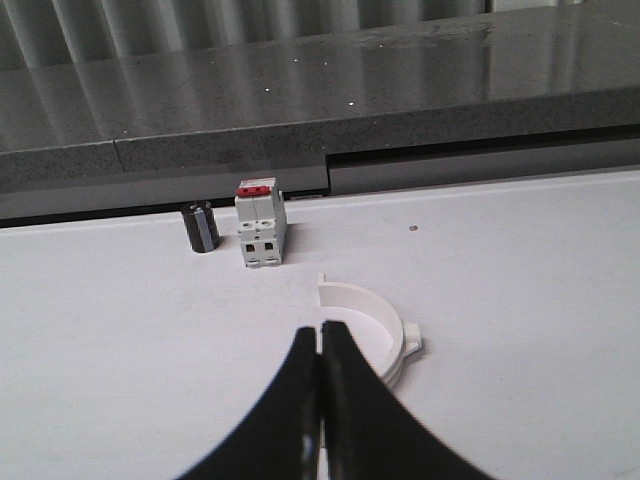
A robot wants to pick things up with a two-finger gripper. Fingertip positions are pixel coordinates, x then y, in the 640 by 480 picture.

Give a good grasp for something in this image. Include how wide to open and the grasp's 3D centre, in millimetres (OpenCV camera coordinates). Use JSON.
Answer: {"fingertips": [[367, 326], [400, 312]], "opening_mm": 29, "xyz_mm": [51, 69, 374]}

